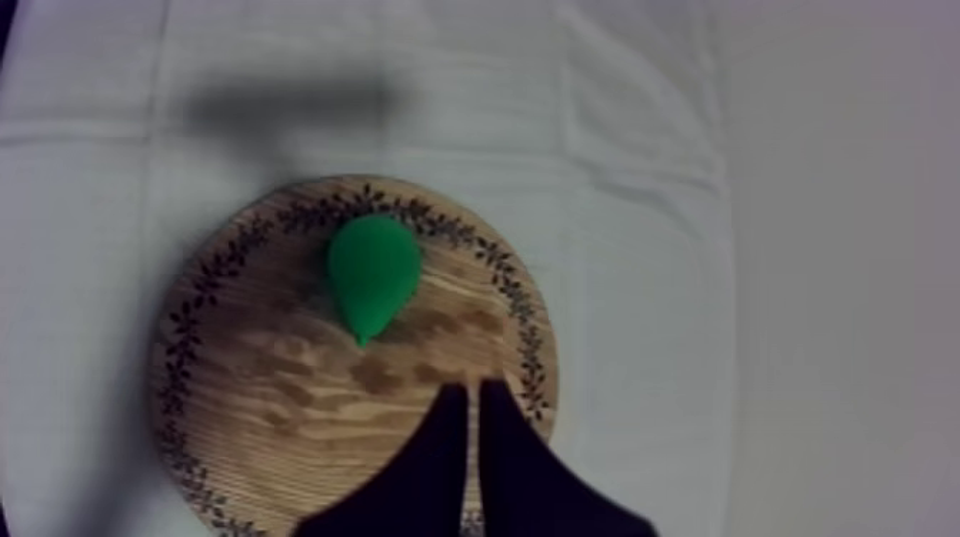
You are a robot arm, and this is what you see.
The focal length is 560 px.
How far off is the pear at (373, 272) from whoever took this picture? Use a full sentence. The distance from the camera to the pear at (373, 272) comes out to 33.5 centimeters.
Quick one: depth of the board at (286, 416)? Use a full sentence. The depth at the board at (286, 416) is 35.5 centimeters.
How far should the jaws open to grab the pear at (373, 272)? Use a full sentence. A gripper closing on the pear at (373, 272) needs an opening of about 6.4 centimeters.
